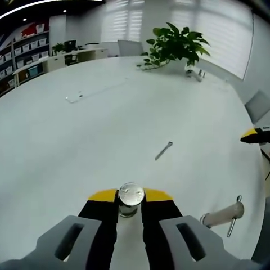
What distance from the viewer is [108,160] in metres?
0.175

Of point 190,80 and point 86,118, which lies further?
point 190,80

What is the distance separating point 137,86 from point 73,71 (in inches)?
16.34

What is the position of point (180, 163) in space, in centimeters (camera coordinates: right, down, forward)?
(7.7, 4.7, 18.6)

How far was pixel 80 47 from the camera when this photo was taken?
243.3 cm

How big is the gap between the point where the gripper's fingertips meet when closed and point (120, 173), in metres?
0.052

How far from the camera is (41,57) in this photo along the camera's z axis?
2.541 meters

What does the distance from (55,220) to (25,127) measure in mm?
234

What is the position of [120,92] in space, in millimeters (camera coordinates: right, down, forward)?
(-43, -130, 348)

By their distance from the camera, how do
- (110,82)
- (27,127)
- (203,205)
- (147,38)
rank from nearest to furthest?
(203,205) → (27,127) → (110,82) → (147,38)

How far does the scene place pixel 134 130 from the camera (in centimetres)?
23.0

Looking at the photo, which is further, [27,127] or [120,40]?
[120,40]

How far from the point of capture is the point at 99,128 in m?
0.224

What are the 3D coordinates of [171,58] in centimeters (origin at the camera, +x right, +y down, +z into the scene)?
(20.6, -42.2, 53.6)

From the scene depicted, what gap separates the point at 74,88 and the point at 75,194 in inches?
14.28

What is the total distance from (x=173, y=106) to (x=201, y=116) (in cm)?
8.9

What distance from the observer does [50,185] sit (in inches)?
5.05

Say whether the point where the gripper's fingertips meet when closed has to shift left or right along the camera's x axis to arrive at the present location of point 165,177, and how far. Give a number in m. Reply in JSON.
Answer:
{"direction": "right", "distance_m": 0.049}

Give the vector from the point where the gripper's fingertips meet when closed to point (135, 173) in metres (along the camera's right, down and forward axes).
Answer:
(0.004, -0.006, 0.051)

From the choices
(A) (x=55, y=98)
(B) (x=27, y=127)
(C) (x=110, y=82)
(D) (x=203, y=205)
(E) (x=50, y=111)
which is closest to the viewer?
(D) (x=203, y=205)

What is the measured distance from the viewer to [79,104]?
281 mm

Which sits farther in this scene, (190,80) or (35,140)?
(190,80)

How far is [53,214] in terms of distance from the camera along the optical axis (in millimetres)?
100

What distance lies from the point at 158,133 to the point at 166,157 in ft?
0.191

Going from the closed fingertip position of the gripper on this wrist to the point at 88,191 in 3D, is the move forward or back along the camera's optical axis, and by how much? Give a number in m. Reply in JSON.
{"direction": "forward", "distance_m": 0.021}

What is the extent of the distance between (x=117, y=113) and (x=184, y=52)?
64.2cm

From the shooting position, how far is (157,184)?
6.13 inches
